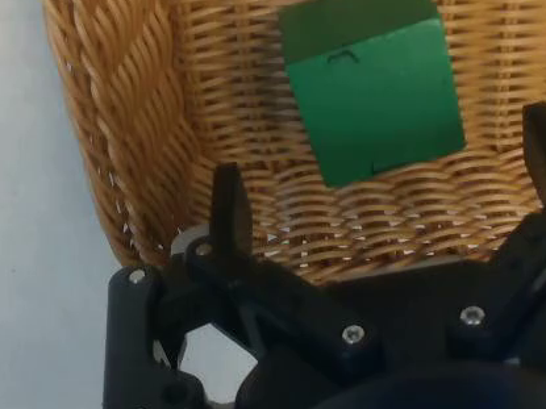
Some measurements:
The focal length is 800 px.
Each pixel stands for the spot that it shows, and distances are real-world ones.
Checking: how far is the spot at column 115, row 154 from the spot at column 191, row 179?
54 mm

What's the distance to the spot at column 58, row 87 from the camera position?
327 mm

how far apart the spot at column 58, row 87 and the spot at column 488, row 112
173 mm

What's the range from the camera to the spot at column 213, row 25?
302 mm

